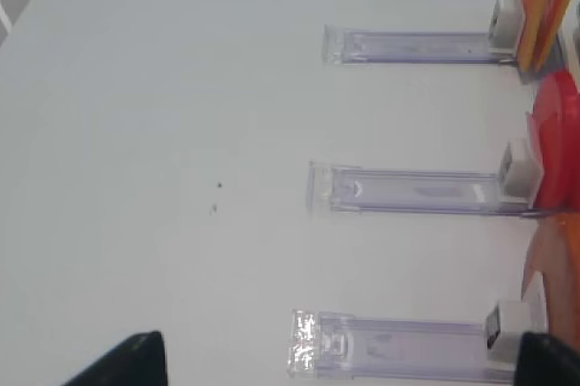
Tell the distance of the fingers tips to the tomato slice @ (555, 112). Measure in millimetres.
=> 264mm
